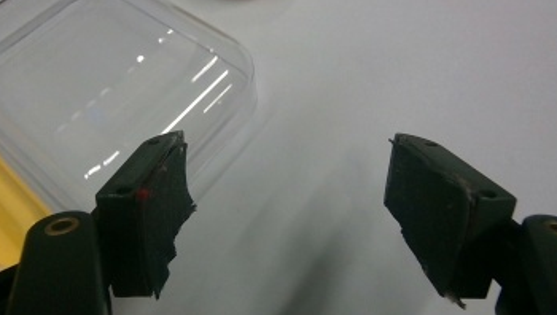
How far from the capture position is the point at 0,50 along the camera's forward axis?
6.82 inches

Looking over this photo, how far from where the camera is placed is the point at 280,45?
0.564 ft

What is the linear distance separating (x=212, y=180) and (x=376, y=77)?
8.9 cm

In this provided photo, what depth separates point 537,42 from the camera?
0.17 meters

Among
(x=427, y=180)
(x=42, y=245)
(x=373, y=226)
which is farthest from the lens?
(x=373, y=226)

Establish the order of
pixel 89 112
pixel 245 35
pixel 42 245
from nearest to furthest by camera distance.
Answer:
1. pixel 42 245
2. pixel 89 112
3. pixel 245 35

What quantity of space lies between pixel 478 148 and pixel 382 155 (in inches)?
1.55

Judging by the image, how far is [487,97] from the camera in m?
0.16

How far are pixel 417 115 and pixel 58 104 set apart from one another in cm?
16.6

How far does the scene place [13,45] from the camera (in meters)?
0.17

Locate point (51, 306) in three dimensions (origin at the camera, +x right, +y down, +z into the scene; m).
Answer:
(-0.033, 0.022, 0.048)

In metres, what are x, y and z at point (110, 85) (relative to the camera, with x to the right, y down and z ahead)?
(-0.082, -0.035, 0.162)

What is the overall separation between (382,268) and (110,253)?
0.09 m

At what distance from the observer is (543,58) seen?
167 mm

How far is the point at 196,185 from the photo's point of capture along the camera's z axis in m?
0.14

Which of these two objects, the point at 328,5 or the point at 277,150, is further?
the point at 328,5

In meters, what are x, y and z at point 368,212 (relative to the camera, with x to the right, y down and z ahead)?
(0.034, 0.021, 0.135)

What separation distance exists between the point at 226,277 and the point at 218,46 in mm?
111

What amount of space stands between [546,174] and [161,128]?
159 mm

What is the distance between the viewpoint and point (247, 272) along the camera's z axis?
0.411 ft

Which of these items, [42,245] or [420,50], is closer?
[42,245]

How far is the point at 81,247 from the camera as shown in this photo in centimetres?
6.0
